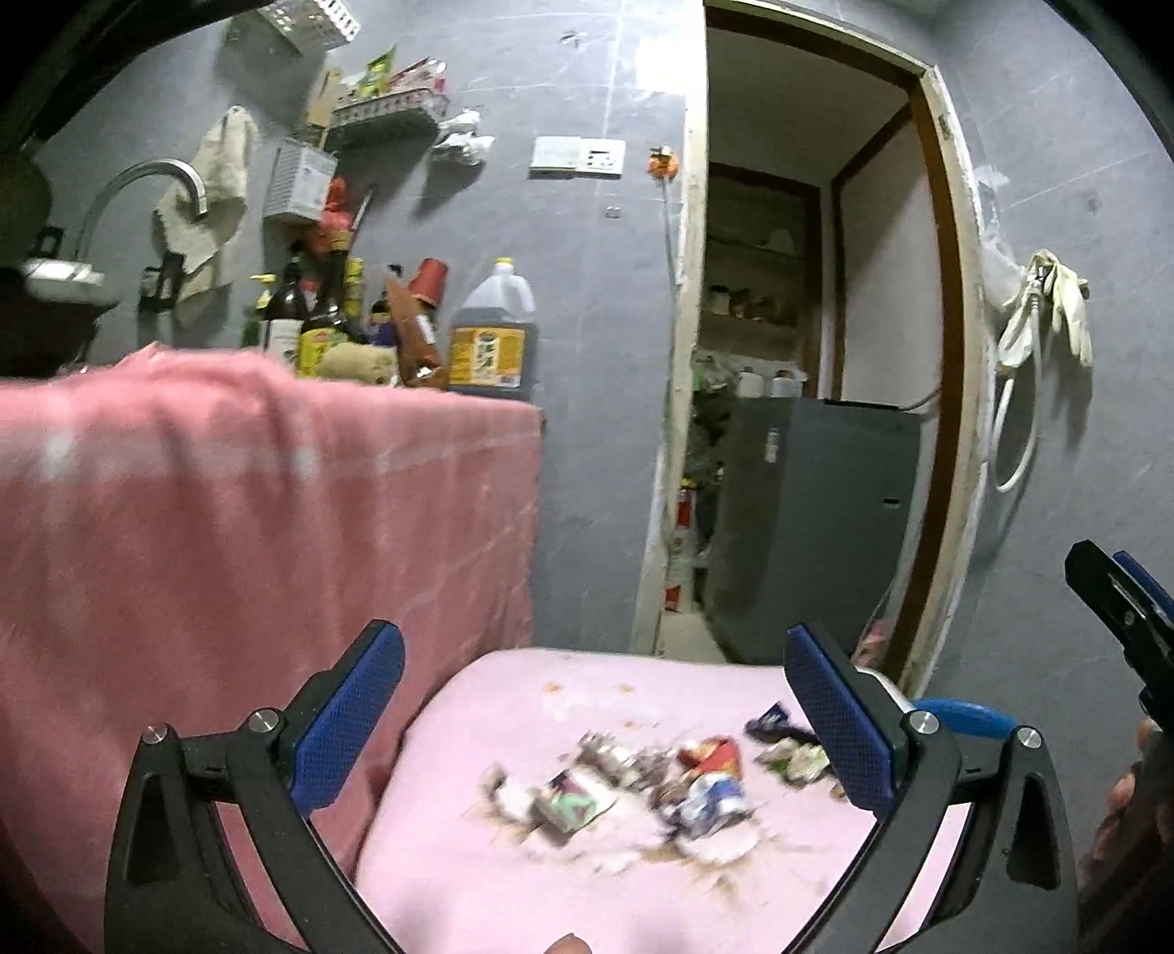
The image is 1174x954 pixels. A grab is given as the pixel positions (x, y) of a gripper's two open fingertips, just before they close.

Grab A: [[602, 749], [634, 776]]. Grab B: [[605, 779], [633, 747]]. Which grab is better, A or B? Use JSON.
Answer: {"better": "B", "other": "finger_hits_object"}

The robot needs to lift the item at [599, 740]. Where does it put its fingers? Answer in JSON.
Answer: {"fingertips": [[602, 782], [637, 748]]}

